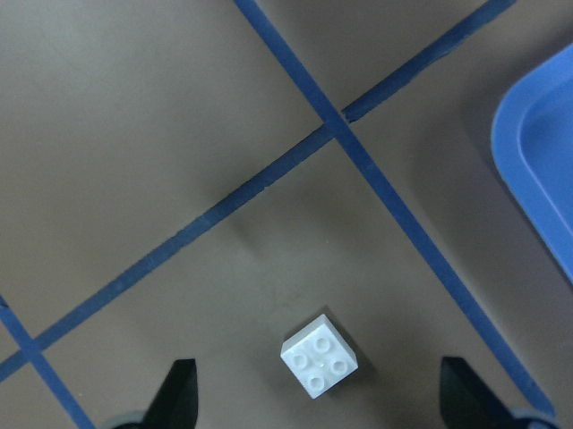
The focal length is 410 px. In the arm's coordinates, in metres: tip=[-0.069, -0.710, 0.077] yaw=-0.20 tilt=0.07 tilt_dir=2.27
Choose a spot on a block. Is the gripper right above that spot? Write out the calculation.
Block: pixel (320, 355)
Going straight down, the gripper lands at: (317, 306)
Error right in the image ≈ 0.001 m
Error up in the image ≈ -0.024 m
Image right, in the arm's axes = (cos(yaw), sin(yaw)) = (cos(-0.20), sin(-0.20)) = (0.980, -0.199)
Image up, in the arm's axes = (-sin(yaw), cos(yaw)) = (0.199, 0.980)
Move = error right × image right + error up × image up = 0.001 × (0.980, -0.199) + (-0.024) × (0.199, 0.980) = (-0.004, -0.024) m
New position = tip + move = (-0.069, -0.710) + (-0.004, -0.024) = (-0.073, -0.734) m
Distance to move = √((-0.004)² + (-0.024)²) = 0.024 m
Lined up (within 0.02 m)? 0.024 ≥ 0.02, so no
